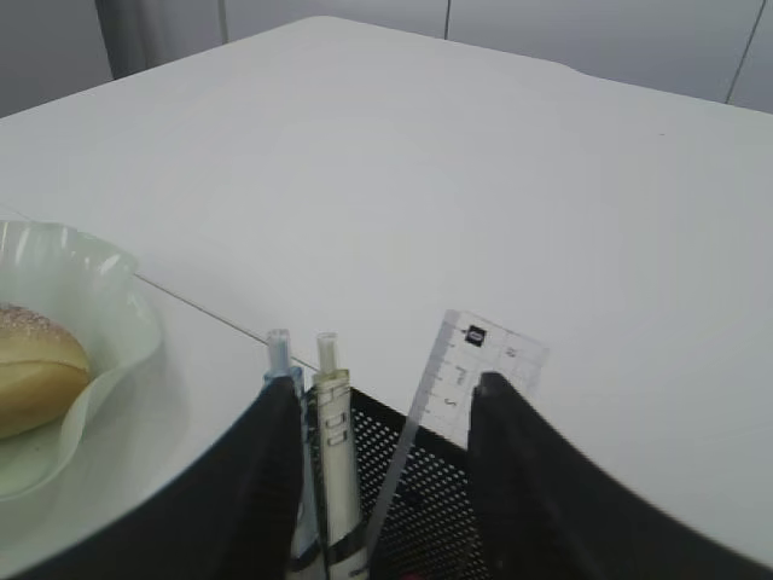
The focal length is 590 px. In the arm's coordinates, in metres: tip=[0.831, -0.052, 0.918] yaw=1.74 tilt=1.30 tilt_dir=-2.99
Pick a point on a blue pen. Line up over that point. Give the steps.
Blue pen: pixel (307, 562)
Where the gripper would land: (368, 548)
Offset right in the image ~ -0.016 m
Offset up in the image ~ -0.004 m
Image right, in the arm's axes = (cos(yaw), sin(yaw)) = (cos(1.74), sin(1.74)) = (-0.168, 0.986)
Image up, in the arm's axes = (-sin(yaw), cos(yaw)) = (-0.986, -0.168)
Move = offset right * image right + offset up * image up = -0.016 * (-0.168, 0.986) + (-0.004) * (-0.986, -0.168) = (0.007, -0.015) m
Target = tip + move = (0.831, -0.052) + (0.007, -0.015) = (0.838, -0.067) m
Length of the move = sqrt(0.007**2 + (-0.015)**2) = 0.017 m
Already lined up (within 0.02 m)? 0.017 < 0.02, so yes
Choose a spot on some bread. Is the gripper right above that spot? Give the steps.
Bread: pixel (44, 363)
Where the gripper would land: (368, 548)
Offset right in the image ~ -0.143 m
Offset up in the image ~ 0.106 m
Image right, in the arm's axes = (cos(yaw), sin(yaw)) = (cos(1.74), sin(1.74)) = (-0.168, 0.986)
Image up, in the arm's axes = (-sin(yaw), cos(yaw)) = (-0.986, -0.168)
Move = offset right * image right + offset up * image up = -0.143 * (-0.168, 0.986) + 0.106 * (-0.986, -0.168) = (-0.080, -0.159) m
Target = tip + move = (0.831, -0.052) + (-0.080, -0.159) = (0.751, -0.211) m
Length of the move = sqrt((-0.080)**2 + (-0.159)**2) = 0.178 m
Lined up (within 0.02 m)? 0.178 >= 0.02, so no
